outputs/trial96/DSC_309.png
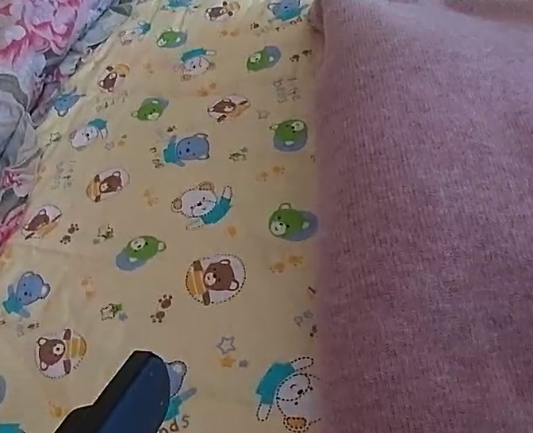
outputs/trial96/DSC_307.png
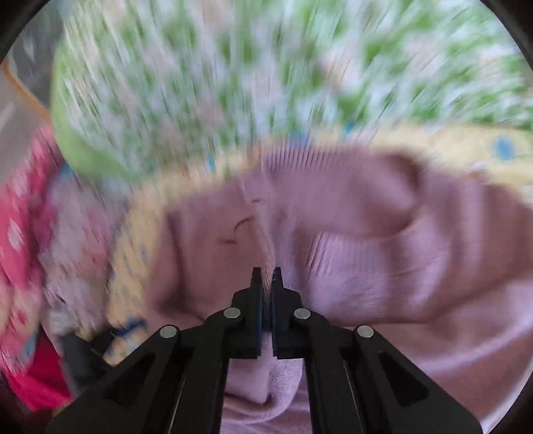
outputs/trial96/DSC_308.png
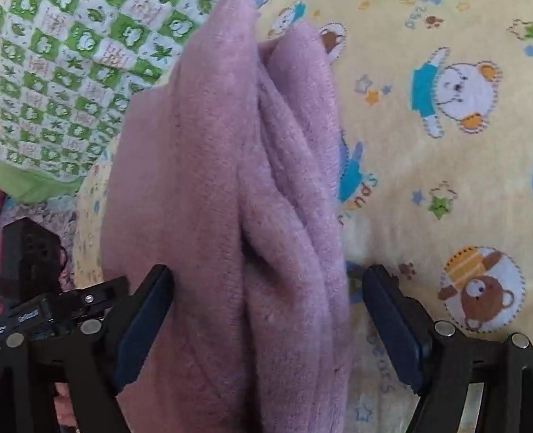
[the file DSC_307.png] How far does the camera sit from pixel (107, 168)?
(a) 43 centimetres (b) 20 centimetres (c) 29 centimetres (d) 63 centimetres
a
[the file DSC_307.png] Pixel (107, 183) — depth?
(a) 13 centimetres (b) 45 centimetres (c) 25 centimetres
b
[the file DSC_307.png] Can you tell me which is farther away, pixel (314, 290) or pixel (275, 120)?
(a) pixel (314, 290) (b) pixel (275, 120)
b
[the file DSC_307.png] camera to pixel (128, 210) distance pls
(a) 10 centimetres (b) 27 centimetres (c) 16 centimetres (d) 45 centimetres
d
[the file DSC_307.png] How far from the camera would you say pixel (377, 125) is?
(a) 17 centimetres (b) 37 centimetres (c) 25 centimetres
a
